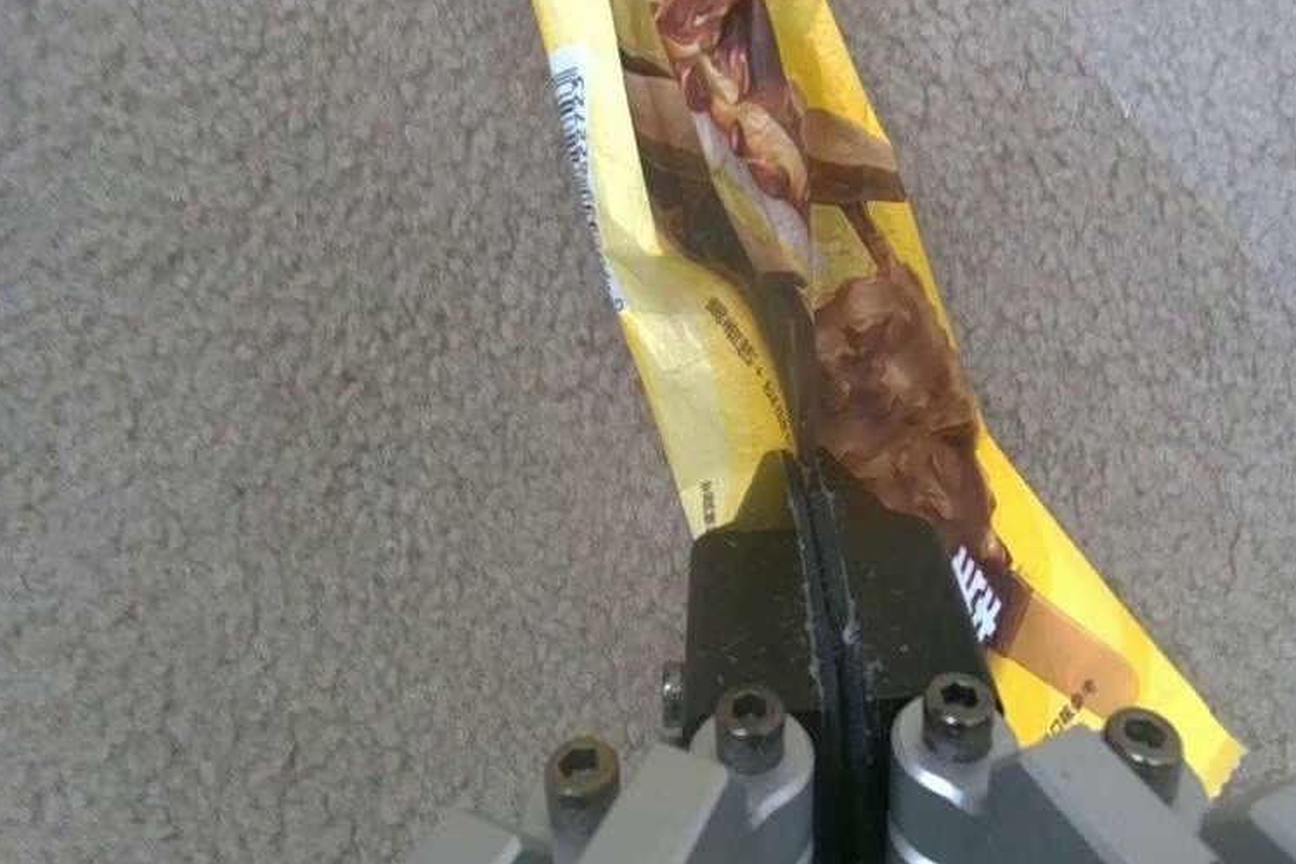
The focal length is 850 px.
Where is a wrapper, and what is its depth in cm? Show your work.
Position in the image: (766, 272)
Opposite edges: (664, 439), (935, 289)
Span in the image = sqrt((935 - 664)^2 + (439 - 289)^2) = 310 px
Real span: about 4.9 cm
Distance from the camera = focal length * real span / span in the image = 850 * 4.9 / 310 = 13.4 cm
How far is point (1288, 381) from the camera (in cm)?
15.3
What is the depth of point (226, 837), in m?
0.131
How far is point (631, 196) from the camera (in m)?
0.136
